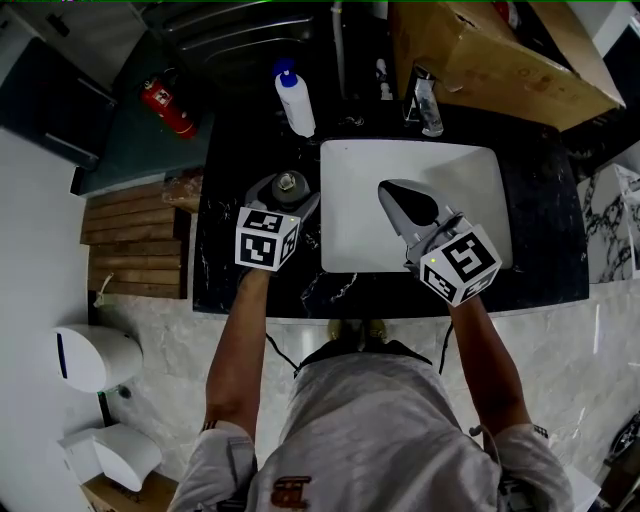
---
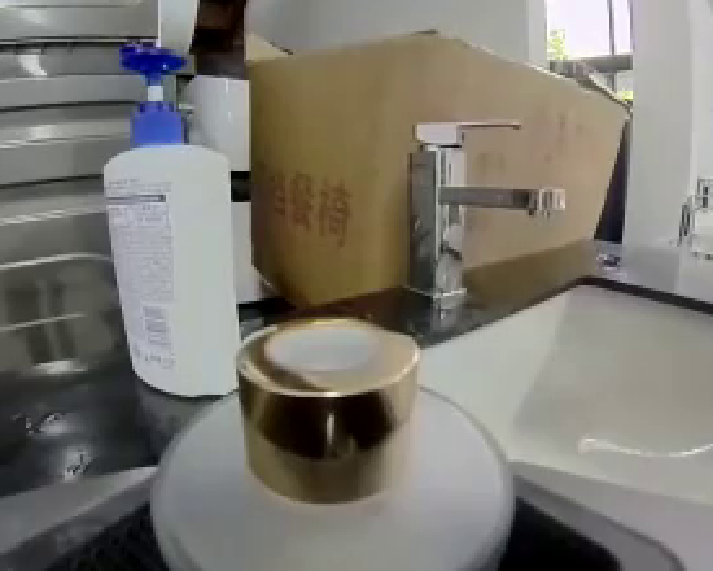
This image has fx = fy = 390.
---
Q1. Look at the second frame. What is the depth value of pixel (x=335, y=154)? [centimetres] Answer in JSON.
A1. {"answer_cm": 53.4}

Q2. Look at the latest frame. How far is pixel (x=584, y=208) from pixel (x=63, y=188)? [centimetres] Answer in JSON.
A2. {"answer_cm": 83.4}

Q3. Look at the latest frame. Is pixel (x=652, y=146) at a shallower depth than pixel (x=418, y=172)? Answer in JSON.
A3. {"answer": false}

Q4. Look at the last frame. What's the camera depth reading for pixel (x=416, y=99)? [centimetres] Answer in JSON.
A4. {"answer_cm": 42.1}

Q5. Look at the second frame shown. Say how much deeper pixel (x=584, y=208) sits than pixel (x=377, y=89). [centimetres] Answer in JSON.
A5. {"answer_cm": 22.1}

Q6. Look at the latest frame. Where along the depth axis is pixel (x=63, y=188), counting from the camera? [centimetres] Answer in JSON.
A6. {"answer_cm": 40.9}

